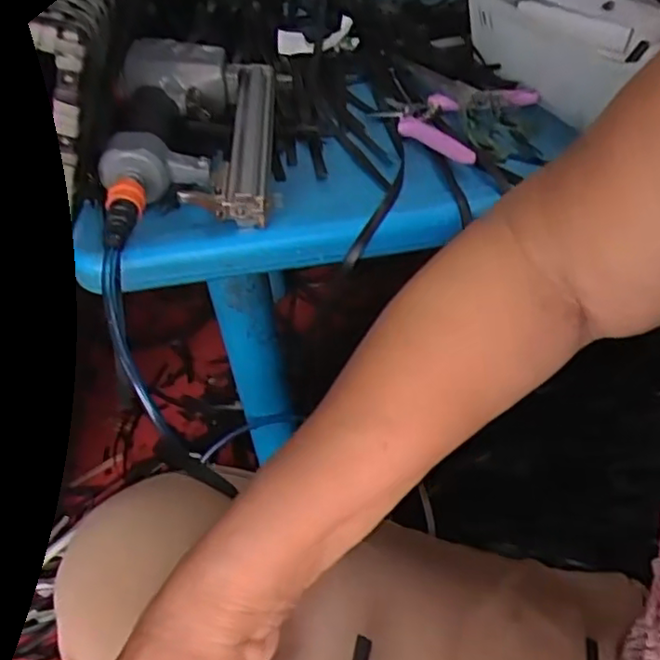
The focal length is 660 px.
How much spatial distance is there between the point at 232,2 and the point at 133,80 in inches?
10.14

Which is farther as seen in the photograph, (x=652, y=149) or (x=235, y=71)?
(x=235, y=71)

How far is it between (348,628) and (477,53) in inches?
23.36

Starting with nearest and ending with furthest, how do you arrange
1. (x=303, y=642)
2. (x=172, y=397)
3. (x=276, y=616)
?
(x=276, y=616), (x=303, y=642), (x=172, y=397)

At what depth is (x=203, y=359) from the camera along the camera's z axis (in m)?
1.124

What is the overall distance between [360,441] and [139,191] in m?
0.315

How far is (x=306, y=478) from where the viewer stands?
0.264 metres

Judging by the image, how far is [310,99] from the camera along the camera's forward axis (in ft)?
2.141

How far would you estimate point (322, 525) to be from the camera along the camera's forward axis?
0.878 feet

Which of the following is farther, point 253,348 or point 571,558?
point 571,558

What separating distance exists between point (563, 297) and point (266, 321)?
1.314 ft

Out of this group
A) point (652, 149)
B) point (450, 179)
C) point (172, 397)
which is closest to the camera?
point (652, 149)

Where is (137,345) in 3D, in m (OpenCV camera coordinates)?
(-0.354, 0.028, 1.206)

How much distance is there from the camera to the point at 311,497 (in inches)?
10.35

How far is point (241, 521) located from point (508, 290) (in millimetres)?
154

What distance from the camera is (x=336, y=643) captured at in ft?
1.067

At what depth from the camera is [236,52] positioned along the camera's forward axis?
2.465ft

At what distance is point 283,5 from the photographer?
81.6cm

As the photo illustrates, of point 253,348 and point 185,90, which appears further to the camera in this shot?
point 253,348

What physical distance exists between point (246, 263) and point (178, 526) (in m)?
0.235

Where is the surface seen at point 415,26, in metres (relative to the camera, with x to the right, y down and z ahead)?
(0.097, -0.343, 0.743)

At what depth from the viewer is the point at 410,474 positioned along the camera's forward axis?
0.292 meters

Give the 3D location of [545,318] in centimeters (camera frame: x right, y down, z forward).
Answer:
(10.0, -0.5, 30.6)
